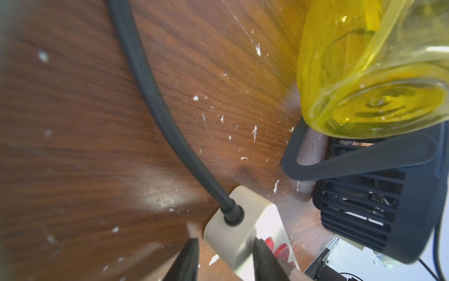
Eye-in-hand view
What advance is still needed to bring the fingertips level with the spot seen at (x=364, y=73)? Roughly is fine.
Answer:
26 mm
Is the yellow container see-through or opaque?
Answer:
The yellow container is see-through.
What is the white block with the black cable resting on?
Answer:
The white block is resting on a brown wooden surface.
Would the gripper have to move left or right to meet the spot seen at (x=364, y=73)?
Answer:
Right
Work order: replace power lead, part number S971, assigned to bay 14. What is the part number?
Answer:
The part number is S971.
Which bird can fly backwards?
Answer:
The hummingbird can fly backwards.
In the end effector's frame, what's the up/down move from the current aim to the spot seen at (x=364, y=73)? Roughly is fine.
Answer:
Up 85 mm
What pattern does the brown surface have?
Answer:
Woodgrain
